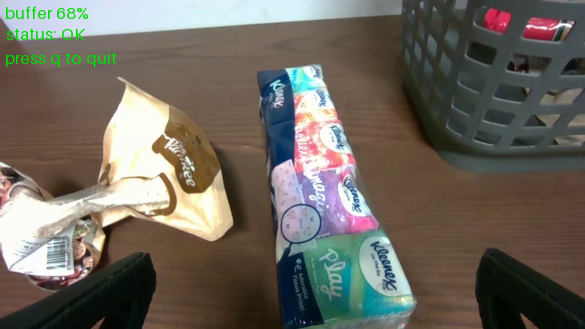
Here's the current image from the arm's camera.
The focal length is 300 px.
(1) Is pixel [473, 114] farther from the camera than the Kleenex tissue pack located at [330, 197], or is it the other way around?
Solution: pixel [473, 114]
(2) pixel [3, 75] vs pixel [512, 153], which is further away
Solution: pixel [3, 75]
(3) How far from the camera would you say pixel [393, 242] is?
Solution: roughly 24.4 centimetres
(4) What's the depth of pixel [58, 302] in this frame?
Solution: roughly 6.2 centimetres
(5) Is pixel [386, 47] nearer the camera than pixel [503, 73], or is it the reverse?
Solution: pixel [503, 73]
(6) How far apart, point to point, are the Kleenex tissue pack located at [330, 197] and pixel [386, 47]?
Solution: roughly 37.0 centimetres
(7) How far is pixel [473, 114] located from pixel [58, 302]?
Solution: roughly 26.5 centimetres
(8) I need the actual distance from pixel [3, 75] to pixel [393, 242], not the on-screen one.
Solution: roughly 64.8 centimetres
